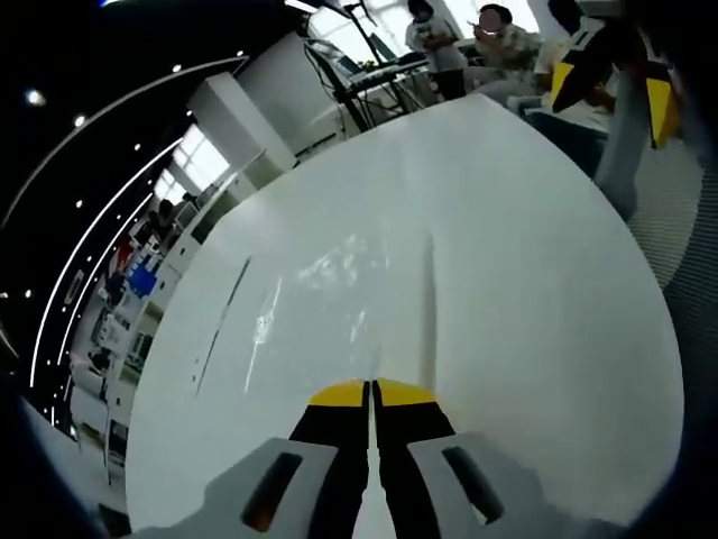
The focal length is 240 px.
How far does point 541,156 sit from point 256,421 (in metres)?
0.47

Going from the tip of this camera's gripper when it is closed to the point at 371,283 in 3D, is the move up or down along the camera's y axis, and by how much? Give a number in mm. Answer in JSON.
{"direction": "up", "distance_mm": 36}

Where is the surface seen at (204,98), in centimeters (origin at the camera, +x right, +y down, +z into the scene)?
(-282.9, -302.4, 261.5)

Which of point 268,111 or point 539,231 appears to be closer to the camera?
point 539,231

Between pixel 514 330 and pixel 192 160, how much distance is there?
20.026 feet

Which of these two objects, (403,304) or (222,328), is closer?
(403,304)

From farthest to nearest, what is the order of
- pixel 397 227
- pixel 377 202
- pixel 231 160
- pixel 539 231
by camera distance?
pixel 231 160 > pixel 377 202 > pixel 397 227 > pixel 539 231

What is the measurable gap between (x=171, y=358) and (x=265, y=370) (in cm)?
41.6

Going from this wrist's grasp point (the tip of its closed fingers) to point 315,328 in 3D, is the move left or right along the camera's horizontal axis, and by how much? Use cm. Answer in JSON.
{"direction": "left", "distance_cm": 5.0}

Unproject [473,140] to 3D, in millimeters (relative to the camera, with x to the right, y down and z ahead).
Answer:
(181, -213, 322)

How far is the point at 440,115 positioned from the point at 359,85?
0.970ft

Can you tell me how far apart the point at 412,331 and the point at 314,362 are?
3.95 inches

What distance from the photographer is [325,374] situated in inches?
7.91

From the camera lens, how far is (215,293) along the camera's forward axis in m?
0.45

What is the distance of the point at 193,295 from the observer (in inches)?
21.69

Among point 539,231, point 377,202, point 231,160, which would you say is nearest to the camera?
point 539,231

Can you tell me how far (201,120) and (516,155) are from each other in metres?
5.01

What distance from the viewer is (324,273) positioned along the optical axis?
29.3 cm

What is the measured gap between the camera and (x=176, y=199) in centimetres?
443.1

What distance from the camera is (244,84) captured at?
10.657ft

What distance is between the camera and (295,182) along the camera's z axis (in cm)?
63.2

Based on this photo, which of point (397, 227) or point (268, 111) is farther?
point (268, 111)

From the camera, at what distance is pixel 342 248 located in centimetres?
30.6

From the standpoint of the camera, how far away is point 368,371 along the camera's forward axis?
184mm

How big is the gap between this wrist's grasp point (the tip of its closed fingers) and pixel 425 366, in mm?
66

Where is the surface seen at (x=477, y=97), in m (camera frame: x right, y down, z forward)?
(0.304, -0.466, 0.462)

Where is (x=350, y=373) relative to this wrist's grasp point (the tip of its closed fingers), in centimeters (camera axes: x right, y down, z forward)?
(-1.0, 3.8, 6.6)
